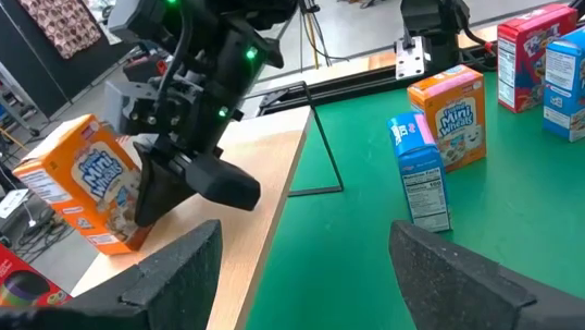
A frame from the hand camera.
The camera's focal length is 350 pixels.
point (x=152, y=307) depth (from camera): 0.058m
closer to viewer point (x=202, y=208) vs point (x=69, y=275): point (x=202, y=208)
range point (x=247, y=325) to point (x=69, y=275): 2.139m
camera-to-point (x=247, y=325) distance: 0.404m
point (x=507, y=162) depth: 0.456m
